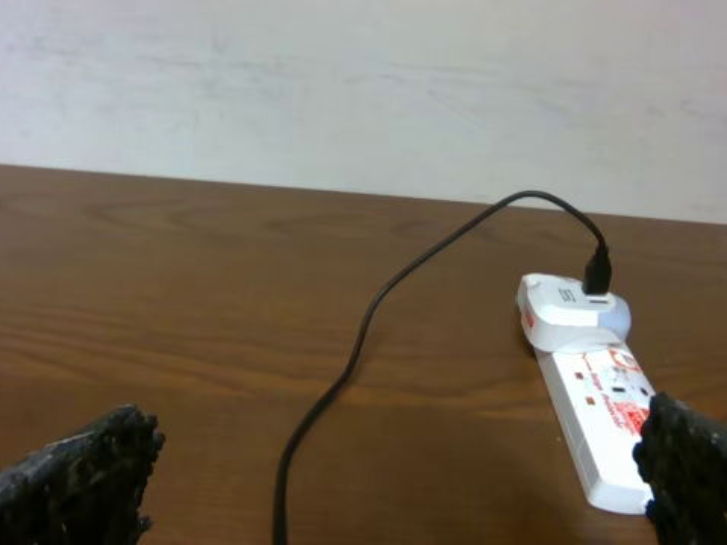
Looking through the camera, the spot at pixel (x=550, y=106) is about 0.547 m away.
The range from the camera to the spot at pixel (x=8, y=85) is 0.582 m.
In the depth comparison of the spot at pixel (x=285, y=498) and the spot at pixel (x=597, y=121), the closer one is the spot at pixel (x=285, y=498).
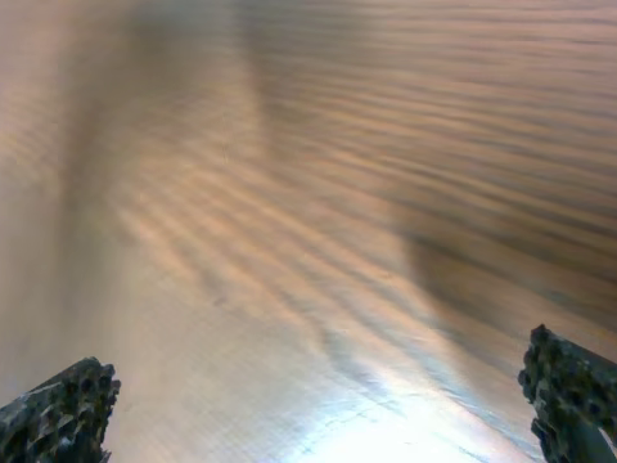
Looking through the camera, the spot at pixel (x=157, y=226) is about 0.252 m away.
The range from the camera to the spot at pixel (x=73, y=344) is 0.272 m.
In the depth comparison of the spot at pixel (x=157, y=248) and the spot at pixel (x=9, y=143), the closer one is the spot at pixel (x=157, y=248).
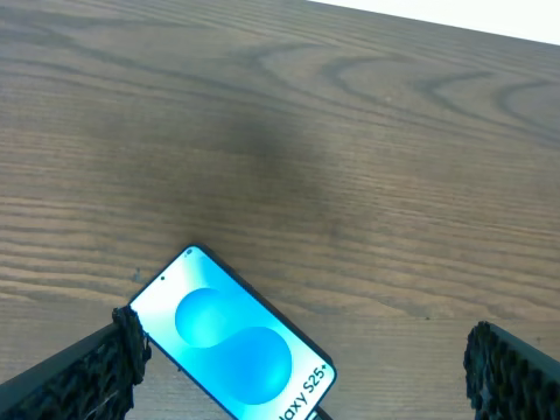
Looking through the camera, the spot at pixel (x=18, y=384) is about 0.066 m away.
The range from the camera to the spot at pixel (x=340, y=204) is 0.352 m.
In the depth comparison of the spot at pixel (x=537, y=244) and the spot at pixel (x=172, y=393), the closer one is the spot at pixel (x=172, y=393).
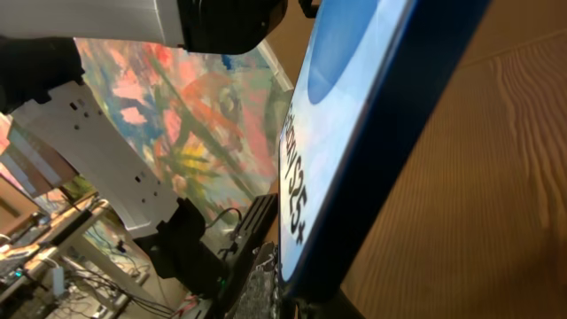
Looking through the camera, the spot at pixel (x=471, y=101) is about 0.507 m away.
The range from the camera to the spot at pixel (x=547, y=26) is 0.528 m.
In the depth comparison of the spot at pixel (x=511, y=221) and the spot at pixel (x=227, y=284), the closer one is the spot at pixel (x=511, y=221).
